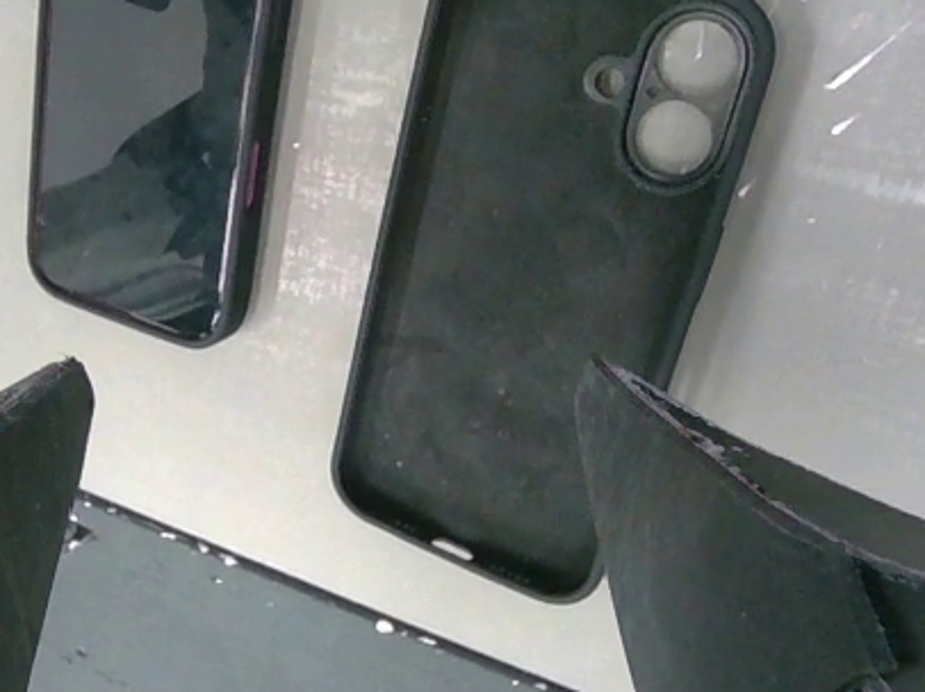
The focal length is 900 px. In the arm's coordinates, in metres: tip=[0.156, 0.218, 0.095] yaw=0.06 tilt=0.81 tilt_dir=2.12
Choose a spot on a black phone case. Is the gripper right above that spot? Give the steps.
Black phone case: pixel (534, 258)
Going straight down, the gripper lands at: (487, 287)
Gap right in the picture ≈ 0.012 m
Gap up in the picture ≈ 0.008 m
Picture right, in the arm's axes = (cos(yaw), sin(yaw)) = (cos(0.06), sin(0.06)) = (0.998, 0.060)
Picture up, in the arm's axes = (-sin(yaw), cos(yaw)) = (-0.060, 0.998)
Move = gap right * picture right + gap up * picture up = 0.012 * (0.998, 0.060) + 0.008 * (-0.060, 0.998) = (0.011, 0.009) m
Goal = tip + move = (0.156, 0.218) + (0.011, 0.009) = (0.167, 0.227) m
Distance to move = sqrt(0.011^2 + 0.009^2) = 0.014 m
Lined up (within 0.02 m)? 0.014 < 0.02, so yes
